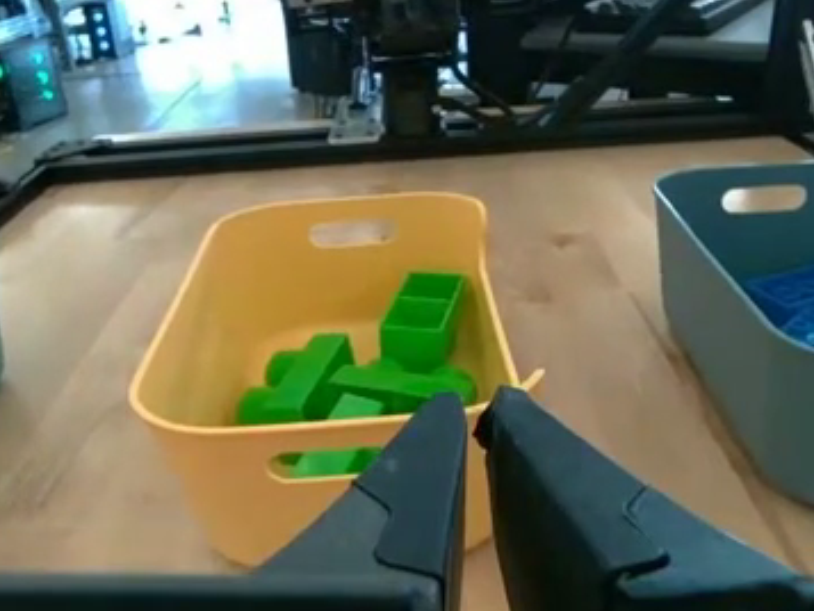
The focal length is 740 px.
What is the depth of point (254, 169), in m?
0.727
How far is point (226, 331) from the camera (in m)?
0.365
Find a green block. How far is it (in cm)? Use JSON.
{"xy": [422, 320], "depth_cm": 37.6}
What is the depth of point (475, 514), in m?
0.268
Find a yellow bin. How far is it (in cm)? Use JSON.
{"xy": [304, 263], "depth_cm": 41.5}
